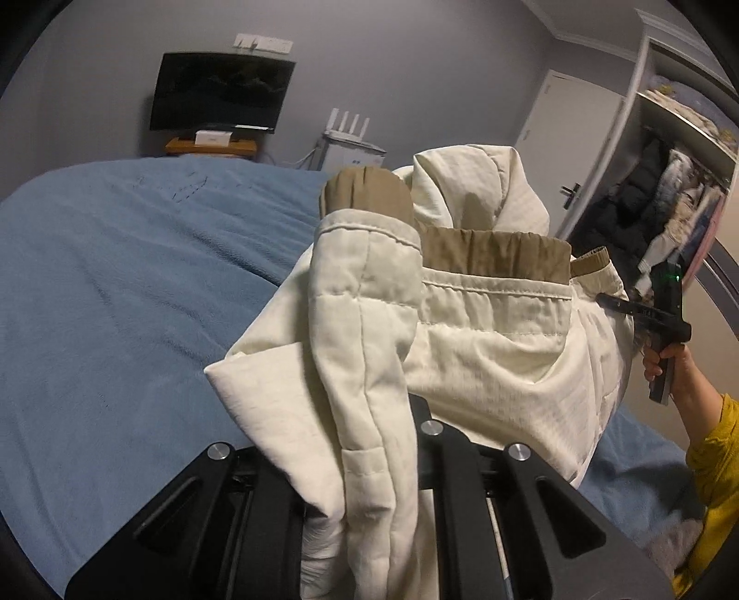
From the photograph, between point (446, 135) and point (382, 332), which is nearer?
point (382, 332)

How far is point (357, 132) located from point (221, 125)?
0.819 meters

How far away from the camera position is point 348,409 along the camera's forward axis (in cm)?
6.6

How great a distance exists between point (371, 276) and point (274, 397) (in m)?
0.041

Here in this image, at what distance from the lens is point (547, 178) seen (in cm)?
189.1

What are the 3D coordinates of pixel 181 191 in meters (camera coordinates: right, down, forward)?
(-0.413, -0.249, 0.492)

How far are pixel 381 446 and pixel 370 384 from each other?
0.64 inches

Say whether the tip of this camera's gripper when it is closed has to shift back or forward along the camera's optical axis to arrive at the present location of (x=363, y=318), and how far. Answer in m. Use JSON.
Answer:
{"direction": "back", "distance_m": 0.056}

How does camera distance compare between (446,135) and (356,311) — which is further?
(446,135)

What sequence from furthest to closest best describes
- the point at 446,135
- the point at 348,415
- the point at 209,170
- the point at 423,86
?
1. the point at 446,135
2. the point at 423,86
3. the point at 209,170
4. the point at 348,415

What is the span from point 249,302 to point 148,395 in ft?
0.618

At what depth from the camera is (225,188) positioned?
562 millimetres

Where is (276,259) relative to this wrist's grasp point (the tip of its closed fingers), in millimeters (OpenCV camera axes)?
(-151, -110, 315)

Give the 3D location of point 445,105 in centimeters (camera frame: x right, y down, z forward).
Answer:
(53.2, -140.9, 160.5)

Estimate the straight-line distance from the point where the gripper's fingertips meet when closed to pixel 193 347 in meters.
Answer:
0.248

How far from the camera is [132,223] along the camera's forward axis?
36.6 cm

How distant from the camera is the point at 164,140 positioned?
3.426 feet

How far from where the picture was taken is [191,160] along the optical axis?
62.7cm

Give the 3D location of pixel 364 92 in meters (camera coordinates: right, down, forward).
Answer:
(-0.029, -1.267, 1.358)

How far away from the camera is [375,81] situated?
1333 mm

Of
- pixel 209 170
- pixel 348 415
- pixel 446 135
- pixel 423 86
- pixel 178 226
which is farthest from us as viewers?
pixel 446 135

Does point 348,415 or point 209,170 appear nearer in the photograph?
point 348,415

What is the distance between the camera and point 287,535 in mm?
43

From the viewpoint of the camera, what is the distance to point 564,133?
5.399 ft

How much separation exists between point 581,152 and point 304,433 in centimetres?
253.8

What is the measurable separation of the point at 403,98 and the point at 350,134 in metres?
0.441

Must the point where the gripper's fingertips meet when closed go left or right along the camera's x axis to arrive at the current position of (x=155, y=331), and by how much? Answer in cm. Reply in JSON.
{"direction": "left", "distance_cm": 25.2}
